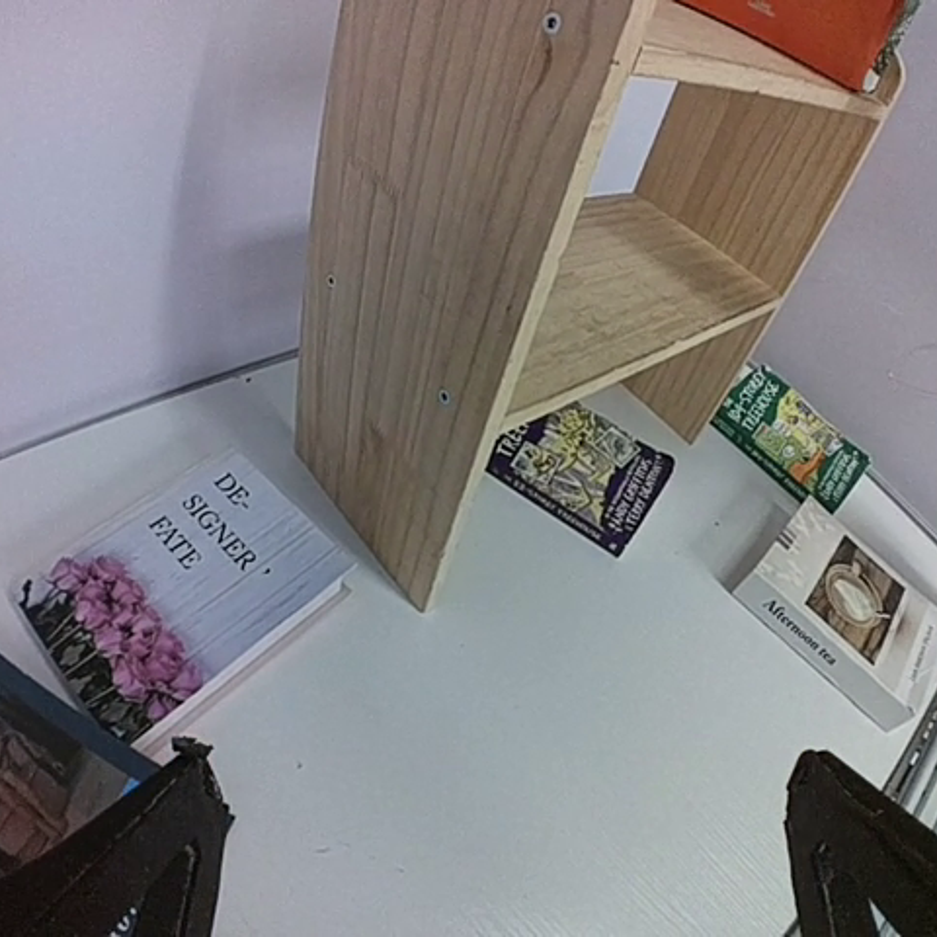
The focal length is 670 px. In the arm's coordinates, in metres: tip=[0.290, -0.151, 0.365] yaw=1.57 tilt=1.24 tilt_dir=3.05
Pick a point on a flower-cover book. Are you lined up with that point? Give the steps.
Flower-cover book: at (162, 606)
Going straight down, the gripper lands at: (360, 932)
Gap right in the image ≈ -0.165 m
Gap up in the image ≈ 0.188 m
Image right, in the arm's axes = (cos(yaw), sin(yaw)) = (cos(1.57), sin(1.57)) = (0.001, 1.000)
Image up, in the arm's axes = (-sin(yaw), cos(yaw)) = (-1.000, 0.001)
Move = gap right * image right + gap up * image up = -0.165 * (0.001, 1.000) + 0.188 * (-1.000, 0.001) = (-0.188, -0.165) m
New position = tip + move = (0.290, -0.151) + (-0.188, -0.165) = (0.102, -0.316) m
Distance to move = sqrt((-0.188)^2 + (-0.165)^2) = 0.250 m
Lined up (within 0.02 m)? 0.250 >= 0.02, so no
